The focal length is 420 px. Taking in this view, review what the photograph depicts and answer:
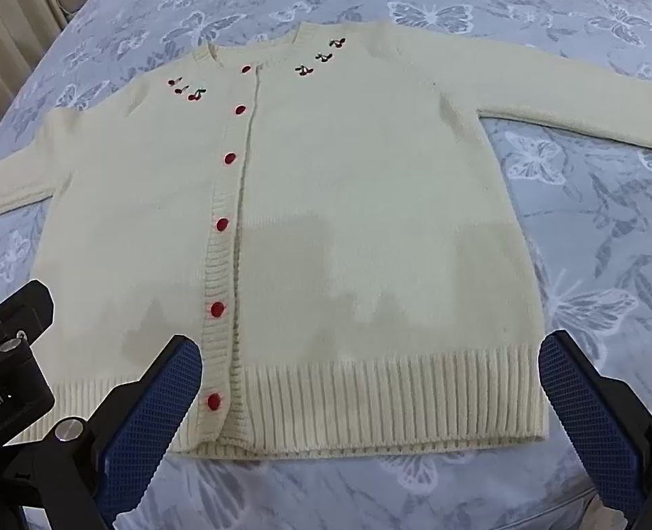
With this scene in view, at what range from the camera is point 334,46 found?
51.9 centimetres

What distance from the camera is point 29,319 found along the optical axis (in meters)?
0.124

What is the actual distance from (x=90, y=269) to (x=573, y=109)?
553 millimetres

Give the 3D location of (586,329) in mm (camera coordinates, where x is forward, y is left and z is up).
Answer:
(279, -198, -54)

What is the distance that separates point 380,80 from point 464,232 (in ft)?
0.749

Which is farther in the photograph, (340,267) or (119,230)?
(119,230)

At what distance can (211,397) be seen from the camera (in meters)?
0.296

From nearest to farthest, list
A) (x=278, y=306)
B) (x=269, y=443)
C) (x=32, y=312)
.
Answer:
(x=32, y=312)
(x=269, y=443)
(x=278, y=306)

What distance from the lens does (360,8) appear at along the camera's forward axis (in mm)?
579

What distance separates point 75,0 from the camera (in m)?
1.458

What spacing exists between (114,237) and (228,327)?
18.2 cm

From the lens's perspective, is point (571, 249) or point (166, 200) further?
point (166, 200)

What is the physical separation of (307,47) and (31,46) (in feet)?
5.424

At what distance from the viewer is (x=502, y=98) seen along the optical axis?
0.417m

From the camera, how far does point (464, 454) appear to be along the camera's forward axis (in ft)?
0.848

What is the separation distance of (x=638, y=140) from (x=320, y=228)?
0.357 metres

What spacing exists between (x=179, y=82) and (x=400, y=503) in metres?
0.563

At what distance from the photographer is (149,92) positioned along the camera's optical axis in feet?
1.763

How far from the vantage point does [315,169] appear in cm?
39.3

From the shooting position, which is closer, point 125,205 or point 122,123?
point 125,205

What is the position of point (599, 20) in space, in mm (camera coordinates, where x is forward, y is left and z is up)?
(487, -430, 384)

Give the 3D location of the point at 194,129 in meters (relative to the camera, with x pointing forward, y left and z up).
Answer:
(0.461, 0.156, 0.153)

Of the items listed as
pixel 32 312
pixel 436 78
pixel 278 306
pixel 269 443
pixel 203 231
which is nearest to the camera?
pixel 32 312
